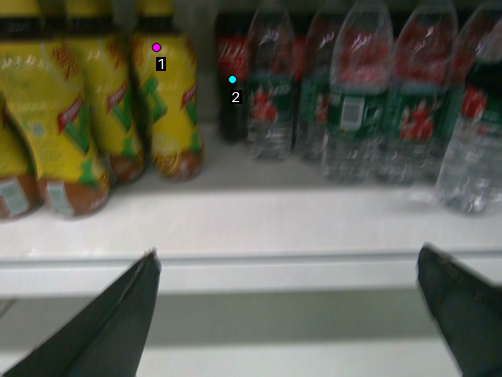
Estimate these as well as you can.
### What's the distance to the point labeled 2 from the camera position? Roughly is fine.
45 centimetres.

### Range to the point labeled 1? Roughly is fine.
32 centimetres.

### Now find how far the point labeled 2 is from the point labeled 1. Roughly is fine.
15 centimetres.

